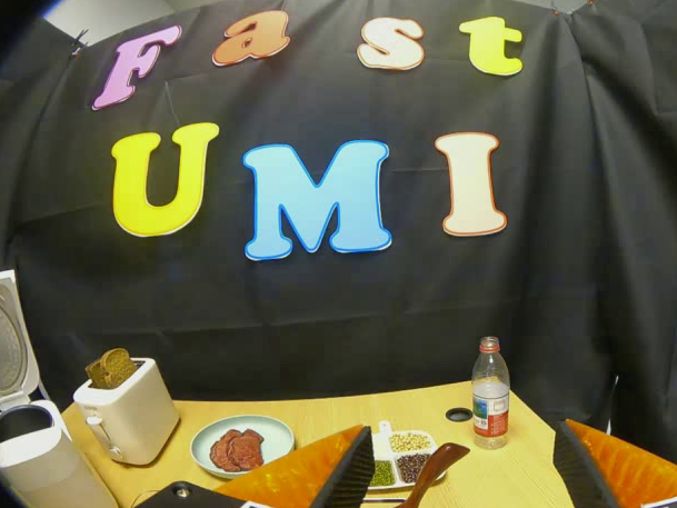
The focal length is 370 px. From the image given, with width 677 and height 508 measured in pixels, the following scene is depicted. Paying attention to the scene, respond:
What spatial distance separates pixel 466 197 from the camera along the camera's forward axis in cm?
81.0

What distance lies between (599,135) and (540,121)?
0.560 ft

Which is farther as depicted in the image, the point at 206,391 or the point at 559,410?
the point at 206,391

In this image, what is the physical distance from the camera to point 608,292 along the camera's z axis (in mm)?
648

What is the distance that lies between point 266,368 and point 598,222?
91.2 centimetres

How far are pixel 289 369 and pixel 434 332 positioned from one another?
368mm

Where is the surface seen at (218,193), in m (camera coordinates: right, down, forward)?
(-0.303, -0.164, 0.834)

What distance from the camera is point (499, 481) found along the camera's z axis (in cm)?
36.2

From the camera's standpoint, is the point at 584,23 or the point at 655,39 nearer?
the point at 655,39

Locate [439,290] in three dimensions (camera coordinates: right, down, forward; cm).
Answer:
(23.7, 9.8, 81.8)

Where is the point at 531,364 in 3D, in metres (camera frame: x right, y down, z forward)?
(0.460, 0.310, 0.745)

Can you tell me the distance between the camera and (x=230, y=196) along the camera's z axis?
834mm

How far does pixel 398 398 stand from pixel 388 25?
111.9 cm

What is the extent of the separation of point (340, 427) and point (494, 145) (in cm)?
82.0

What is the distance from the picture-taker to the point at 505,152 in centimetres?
82.1

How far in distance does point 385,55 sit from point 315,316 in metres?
0.795

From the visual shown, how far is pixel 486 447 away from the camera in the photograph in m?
0.446

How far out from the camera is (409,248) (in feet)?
2.701

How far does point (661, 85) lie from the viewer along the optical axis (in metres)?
0.512

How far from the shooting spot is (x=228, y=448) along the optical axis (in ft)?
1.693
